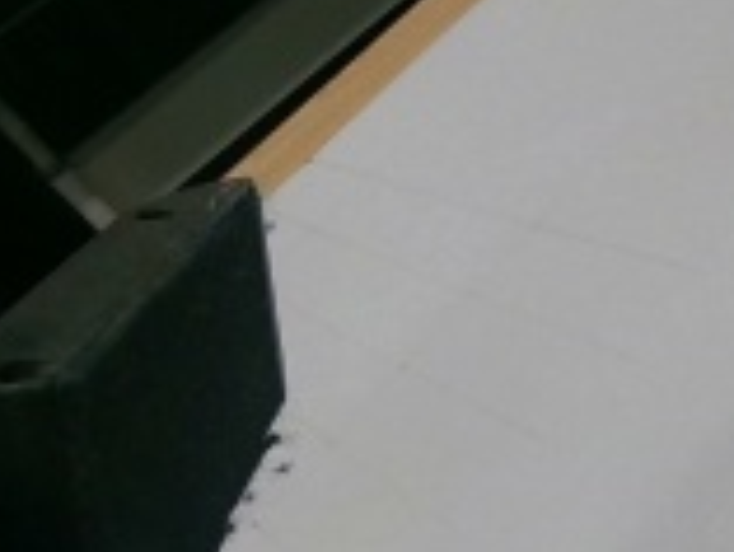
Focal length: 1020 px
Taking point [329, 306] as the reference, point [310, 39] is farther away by 1.5m.
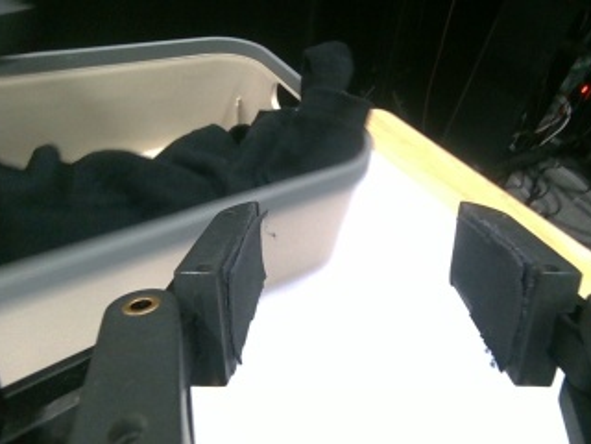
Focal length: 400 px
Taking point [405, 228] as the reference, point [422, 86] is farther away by 1.0m.
